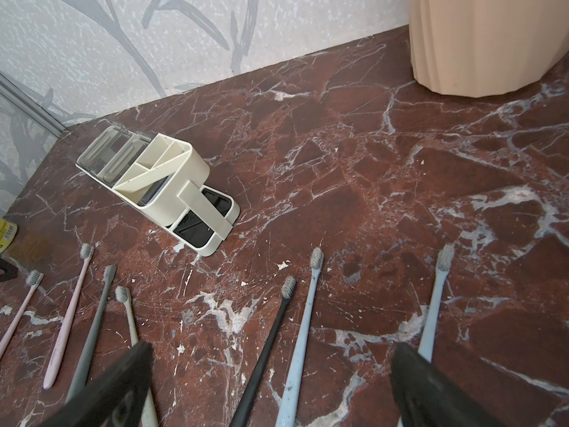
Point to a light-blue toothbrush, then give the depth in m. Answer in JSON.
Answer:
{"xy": [299, 343], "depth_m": 0.227}

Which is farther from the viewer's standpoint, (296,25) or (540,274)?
(296,25)

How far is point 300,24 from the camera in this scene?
0.452 meters

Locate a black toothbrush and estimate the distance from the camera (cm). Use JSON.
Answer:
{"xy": [268, 343], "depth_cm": 23.5}

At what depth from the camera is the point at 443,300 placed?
220mm

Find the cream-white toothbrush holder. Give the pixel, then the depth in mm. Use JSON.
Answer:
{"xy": [171, 173], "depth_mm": 244}

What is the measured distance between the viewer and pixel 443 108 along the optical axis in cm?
32.0

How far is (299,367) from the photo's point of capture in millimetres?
217

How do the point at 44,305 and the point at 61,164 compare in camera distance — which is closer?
the point at 44,305

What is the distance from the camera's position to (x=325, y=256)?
26.8 centimetres

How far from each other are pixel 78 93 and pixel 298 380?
796 mm

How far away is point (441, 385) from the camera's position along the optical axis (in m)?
0.073

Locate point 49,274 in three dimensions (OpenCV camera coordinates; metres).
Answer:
(-0.401, 0.098, 0.381)

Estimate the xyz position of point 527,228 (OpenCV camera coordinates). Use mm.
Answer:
(217, 13, 230)

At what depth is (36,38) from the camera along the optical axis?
0.489 m

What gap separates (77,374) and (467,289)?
42.6cm

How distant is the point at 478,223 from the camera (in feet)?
0.797

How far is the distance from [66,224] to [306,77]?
520 mm

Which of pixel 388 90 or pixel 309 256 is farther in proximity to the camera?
pixel 388 90

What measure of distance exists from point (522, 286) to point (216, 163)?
38.3 cm
